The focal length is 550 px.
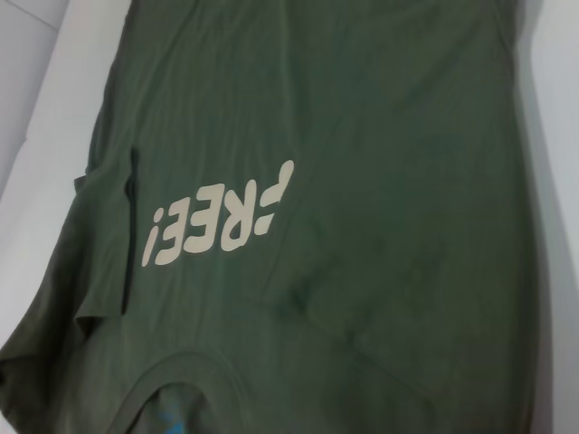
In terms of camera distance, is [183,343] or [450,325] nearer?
[450,325]

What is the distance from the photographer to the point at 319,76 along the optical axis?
0.361 metres

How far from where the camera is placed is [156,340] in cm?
40.1

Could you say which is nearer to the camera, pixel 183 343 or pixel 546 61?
pixel 546 61

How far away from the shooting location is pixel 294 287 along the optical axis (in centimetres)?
31.1

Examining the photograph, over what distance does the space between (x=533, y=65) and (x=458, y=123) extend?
0.136ft

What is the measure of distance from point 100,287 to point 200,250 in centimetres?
13.7

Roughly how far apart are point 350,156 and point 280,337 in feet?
0.359

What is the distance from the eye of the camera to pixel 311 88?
0.363 metres

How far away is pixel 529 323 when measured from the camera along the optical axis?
219mm

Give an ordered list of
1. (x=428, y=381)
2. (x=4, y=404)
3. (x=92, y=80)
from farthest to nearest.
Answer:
1. (x=92, y=80)
2. (x=4, y=404)
3. (x=428, y=381)

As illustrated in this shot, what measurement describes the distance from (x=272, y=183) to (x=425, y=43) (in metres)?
0.128

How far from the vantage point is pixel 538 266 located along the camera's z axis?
22.8cm

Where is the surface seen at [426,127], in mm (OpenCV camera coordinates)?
(66, -46, 277)

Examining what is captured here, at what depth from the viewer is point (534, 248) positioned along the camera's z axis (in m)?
0.228

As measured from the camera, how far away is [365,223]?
0.942ft

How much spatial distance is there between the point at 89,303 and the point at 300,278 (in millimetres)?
260

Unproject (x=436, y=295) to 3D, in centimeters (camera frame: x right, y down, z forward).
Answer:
(6.3, 3.4, 24.5)

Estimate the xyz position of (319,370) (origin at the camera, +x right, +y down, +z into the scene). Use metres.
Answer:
(0.013, 0.076, 0.276)

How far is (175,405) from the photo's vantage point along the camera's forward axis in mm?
344

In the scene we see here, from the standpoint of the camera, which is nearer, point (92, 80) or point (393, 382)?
point (393, 382)

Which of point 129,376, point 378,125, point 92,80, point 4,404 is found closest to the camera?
point 378,125

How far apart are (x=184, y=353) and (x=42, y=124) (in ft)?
2.044
